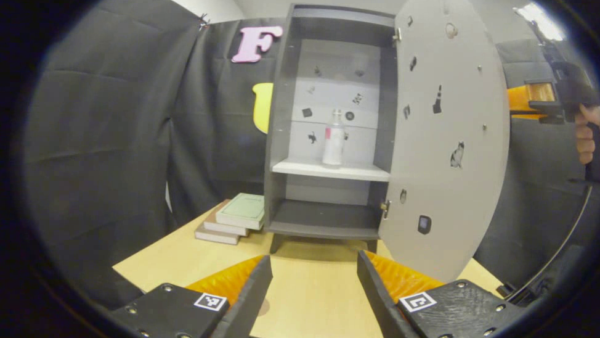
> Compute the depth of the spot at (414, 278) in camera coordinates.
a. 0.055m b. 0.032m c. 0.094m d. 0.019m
c.
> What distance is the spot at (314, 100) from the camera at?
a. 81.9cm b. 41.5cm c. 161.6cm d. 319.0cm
a.
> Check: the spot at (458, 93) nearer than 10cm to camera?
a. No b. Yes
a.
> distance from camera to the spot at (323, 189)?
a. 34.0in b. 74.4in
a.
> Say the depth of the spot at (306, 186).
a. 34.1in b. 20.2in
a.
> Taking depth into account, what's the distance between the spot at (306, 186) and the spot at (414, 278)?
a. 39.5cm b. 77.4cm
b.
